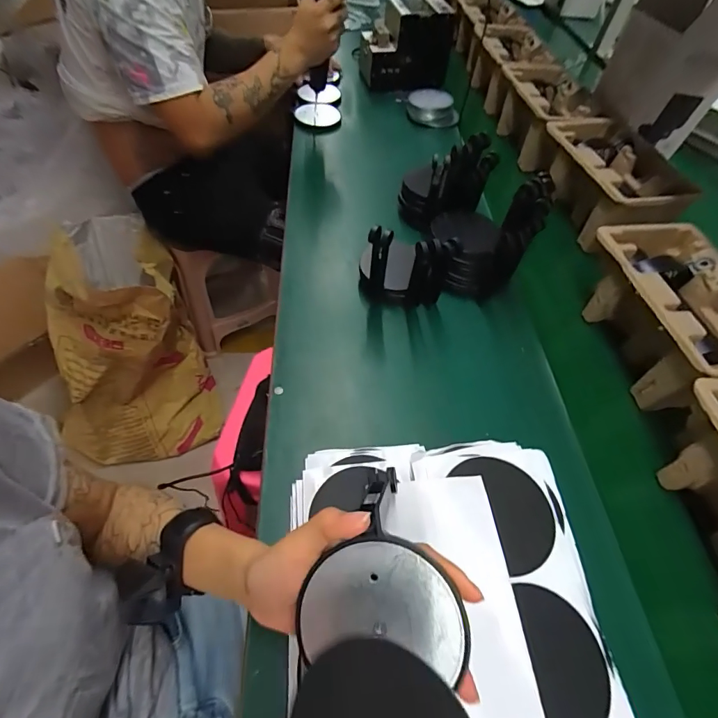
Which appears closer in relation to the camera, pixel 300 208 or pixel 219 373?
pixel 300 208

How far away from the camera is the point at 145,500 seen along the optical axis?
1.232 feet

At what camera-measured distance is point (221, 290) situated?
146.4cm

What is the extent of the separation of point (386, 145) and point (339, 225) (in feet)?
0.761

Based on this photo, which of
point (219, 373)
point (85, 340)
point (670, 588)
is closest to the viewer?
point (670, 588)

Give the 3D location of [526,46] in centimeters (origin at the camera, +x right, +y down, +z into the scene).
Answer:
(37.4, -70.4, 89.7)

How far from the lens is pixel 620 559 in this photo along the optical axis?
463 millimetres

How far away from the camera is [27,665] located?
22.5cm

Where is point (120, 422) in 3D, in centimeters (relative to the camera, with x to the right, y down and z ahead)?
(-64.9, 17.1, 106.8)

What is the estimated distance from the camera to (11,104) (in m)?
1.140

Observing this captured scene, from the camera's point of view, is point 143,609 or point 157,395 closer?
point 143,609

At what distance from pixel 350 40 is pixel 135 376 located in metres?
1.067

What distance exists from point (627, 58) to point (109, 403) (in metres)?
1.322

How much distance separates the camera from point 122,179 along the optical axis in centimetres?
99.7

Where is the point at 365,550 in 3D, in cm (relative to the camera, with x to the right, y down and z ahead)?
(0.3, 11.6, 25.0)

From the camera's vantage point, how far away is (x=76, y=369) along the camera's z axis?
93.4cm

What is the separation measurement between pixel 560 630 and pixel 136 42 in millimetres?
906

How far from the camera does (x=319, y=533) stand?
24.4 cm

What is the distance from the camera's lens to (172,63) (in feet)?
2.066

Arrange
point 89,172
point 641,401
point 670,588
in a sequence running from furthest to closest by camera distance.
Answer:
point 89,172 → point 641,401 → point 670,588

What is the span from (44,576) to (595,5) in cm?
185.5

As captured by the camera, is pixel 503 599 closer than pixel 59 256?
Yes

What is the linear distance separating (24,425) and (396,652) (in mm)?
302
